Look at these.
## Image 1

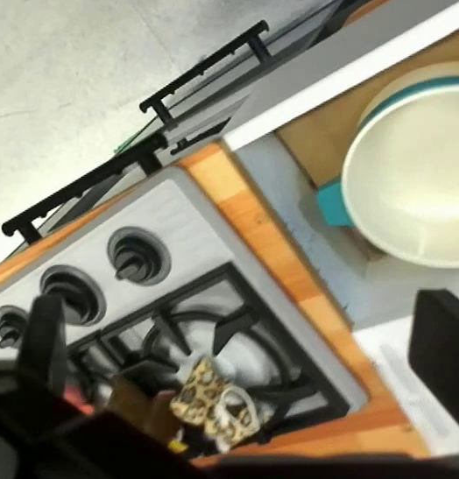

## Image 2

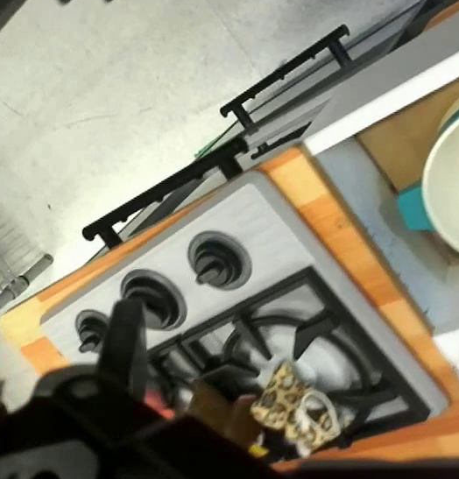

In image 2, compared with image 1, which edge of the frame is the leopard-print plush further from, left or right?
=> left
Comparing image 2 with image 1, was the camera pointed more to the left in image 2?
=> yes
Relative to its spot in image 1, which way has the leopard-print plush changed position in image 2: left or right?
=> right
